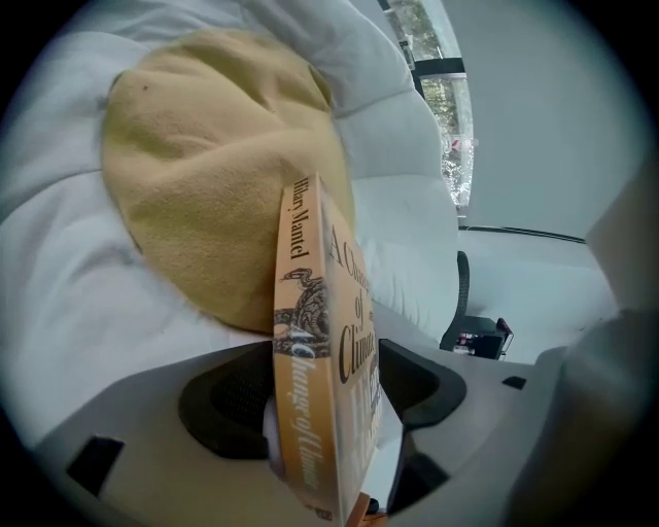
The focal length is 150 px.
point (421,210) camera depth	0.326 m
Euclidean point (445,340)–point (415,170)	0.937 m
camera-to-point (409,216) distance	0.319 m
camera depth of point (368,169)	0.297 m
camera depth of point (363,182)	0.308 m
real distance point (409,216) to point (380,135)	0.188 m
point (445,340) compared to point (380,135), nearer	point (380,135)
point (363,182) ↔ point (368,169) distance	0.031 m
